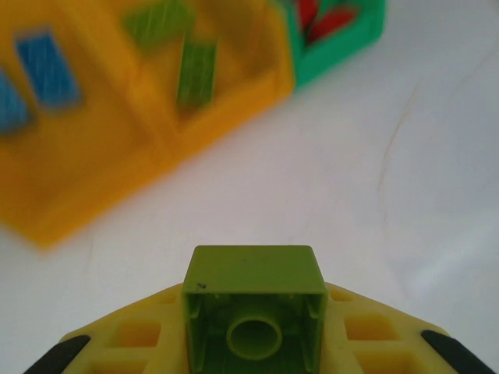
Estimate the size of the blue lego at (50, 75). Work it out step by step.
Physical size ≈ 6.2 cm
Edges: (34, 35), (63, 106)
Size in the image = √((63 - 34)² + (106 - 35)²) = 77 px
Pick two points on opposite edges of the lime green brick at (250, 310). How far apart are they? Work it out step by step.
Physical size ≈ 3.3 cm
Edges: (184, 310), (324, 310)
Size in the image = 324 - 184 = 140 px
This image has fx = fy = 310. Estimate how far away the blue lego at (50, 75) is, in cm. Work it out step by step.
Depth = focal length × physical size / size in the image = 310 × 6.2 / 77 = 25.0 cm
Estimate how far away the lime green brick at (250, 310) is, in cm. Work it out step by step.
Depth = focal length × physical size / size in the image = 310 × 3.3 / 140 = 7.3 cm
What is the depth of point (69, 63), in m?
0.272
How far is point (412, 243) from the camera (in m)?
0.302
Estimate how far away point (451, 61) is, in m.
0.359
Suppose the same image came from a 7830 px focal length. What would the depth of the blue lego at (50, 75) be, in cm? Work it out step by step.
Depth = focal length × physical size / size in the image = 7830 × 6.2 / 77 = 630.5 cm
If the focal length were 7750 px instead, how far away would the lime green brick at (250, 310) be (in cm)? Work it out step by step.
Depth = focal length × physical size / size in the image = 7750 × 3.3 / 140 = 182.7 cm
